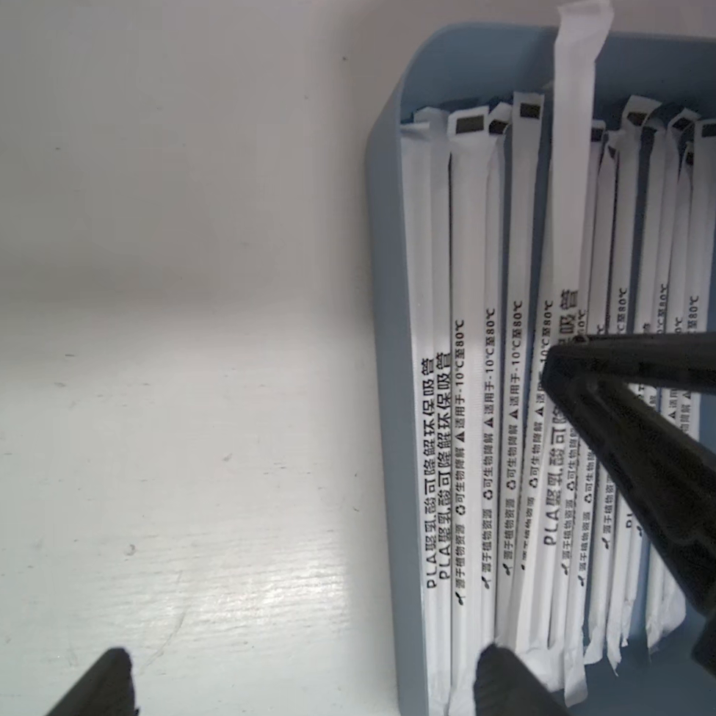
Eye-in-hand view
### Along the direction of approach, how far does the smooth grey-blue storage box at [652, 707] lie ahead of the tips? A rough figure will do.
~3 in

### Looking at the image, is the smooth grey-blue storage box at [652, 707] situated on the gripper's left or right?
right

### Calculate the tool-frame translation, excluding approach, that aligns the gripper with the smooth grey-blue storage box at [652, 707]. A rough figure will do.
right: 6 in; down: 6 in

